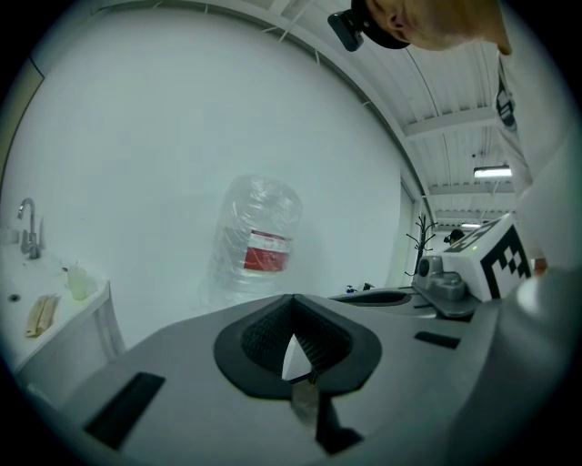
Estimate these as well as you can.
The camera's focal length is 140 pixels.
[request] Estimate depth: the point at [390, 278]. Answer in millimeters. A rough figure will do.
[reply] 1834
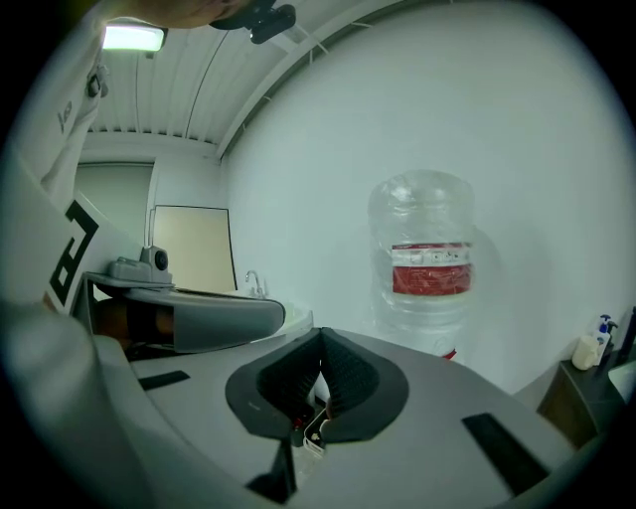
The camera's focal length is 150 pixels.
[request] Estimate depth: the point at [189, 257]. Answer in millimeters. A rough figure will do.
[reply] 1370
